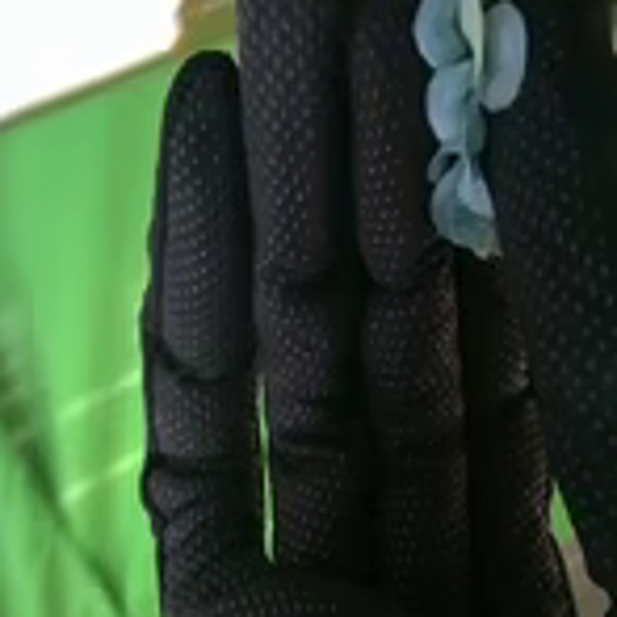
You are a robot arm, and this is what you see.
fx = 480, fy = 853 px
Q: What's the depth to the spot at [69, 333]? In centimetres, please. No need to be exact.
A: 122
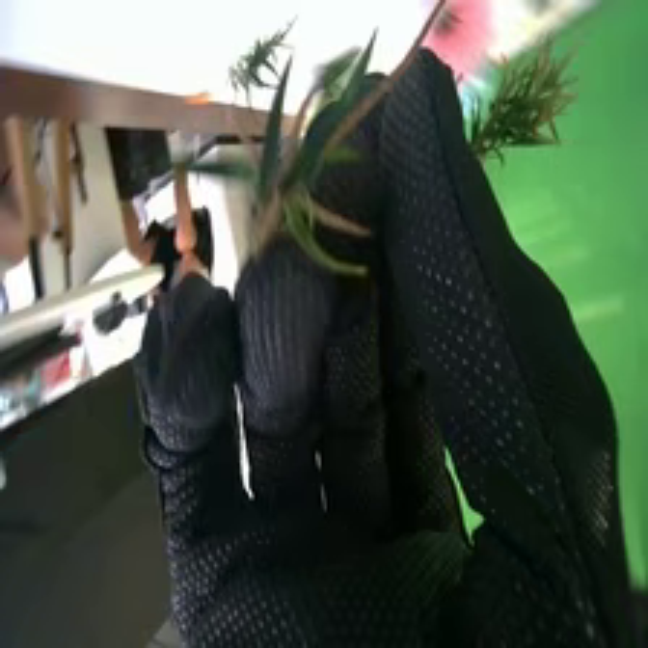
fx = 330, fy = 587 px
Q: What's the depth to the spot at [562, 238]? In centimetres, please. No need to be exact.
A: 110
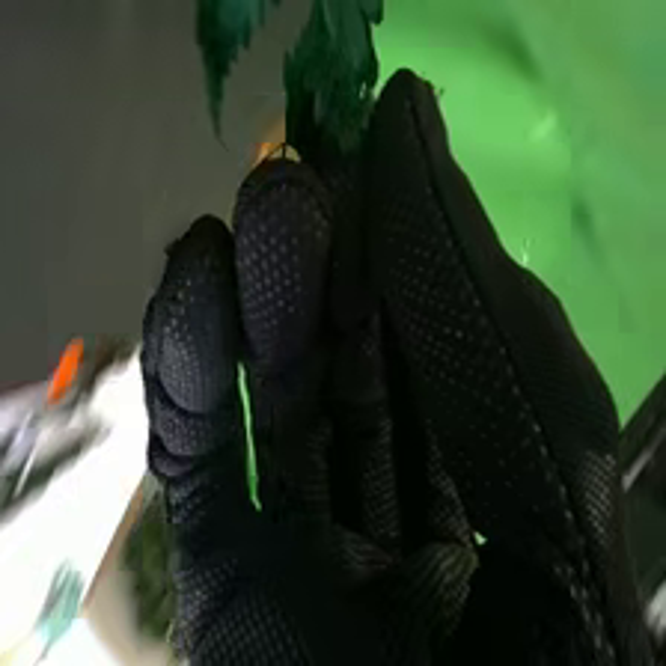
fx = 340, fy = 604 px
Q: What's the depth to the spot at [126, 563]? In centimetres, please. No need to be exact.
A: 251
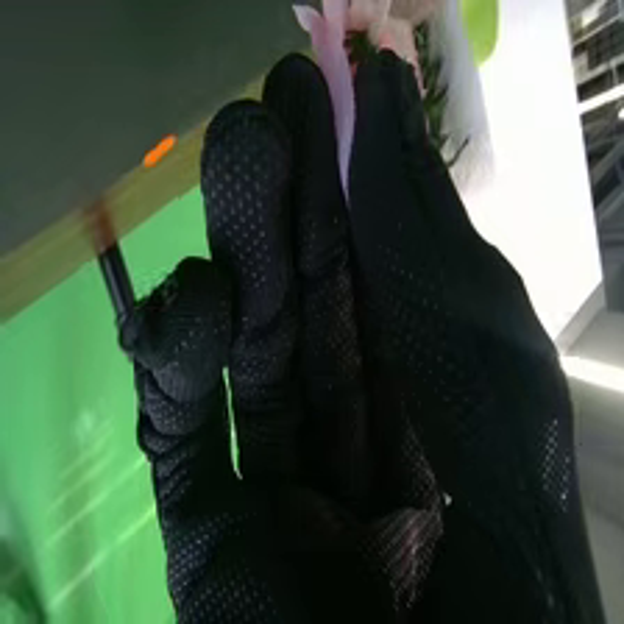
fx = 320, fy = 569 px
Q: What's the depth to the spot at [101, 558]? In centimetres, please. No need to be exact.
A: 108
